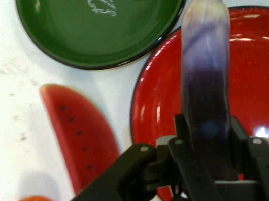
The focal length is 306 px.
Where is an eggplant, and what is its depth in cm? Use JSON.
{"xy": [206, 59], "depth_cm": 15.5}
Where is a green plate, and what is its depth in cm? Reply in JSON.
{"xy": [64, 28], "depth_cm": 40.6}
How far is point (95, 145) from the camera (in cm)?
33.7
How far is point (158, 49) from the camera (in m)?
0.344
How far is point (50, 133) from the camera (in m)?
0.397
